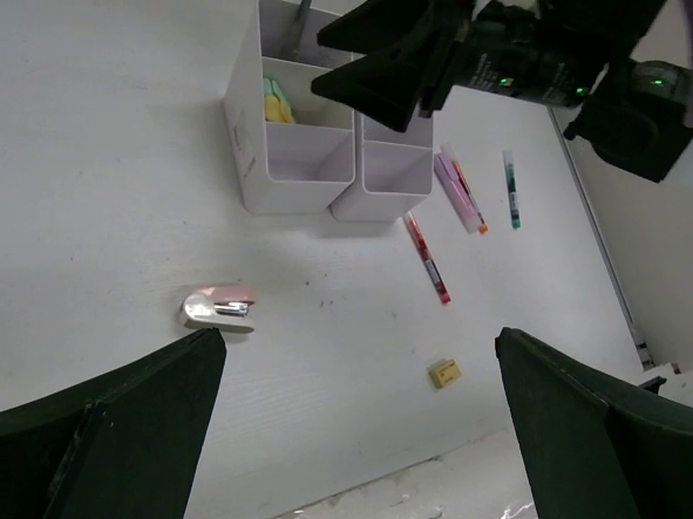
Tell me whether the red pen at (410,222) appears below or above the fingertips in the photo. Above.
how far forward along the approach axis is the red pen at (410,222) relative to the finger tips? 0.347 m forward.
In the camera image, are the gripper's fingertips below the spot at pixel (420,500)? No.
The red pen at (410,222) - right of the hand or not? yes
